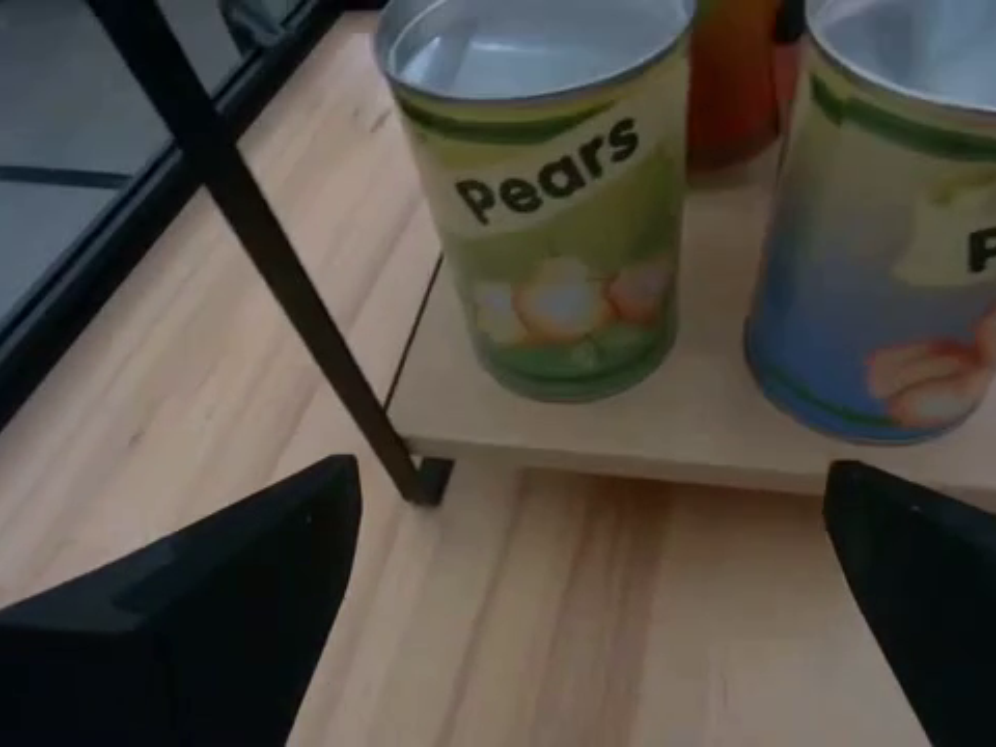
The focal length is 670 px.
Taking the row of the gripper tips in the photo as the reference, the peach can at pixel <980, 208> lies above it.
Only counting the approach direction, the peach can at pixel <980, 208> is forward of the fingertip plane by 0.8 in.
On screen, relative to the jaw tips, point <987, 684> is lower.
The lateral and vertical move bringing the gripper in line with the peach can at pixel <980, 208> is 2.5 in to the right and 1.7 in up.
